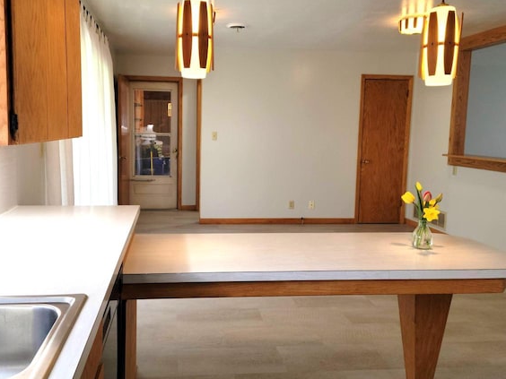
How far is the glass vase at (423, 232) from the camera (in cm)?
204.3
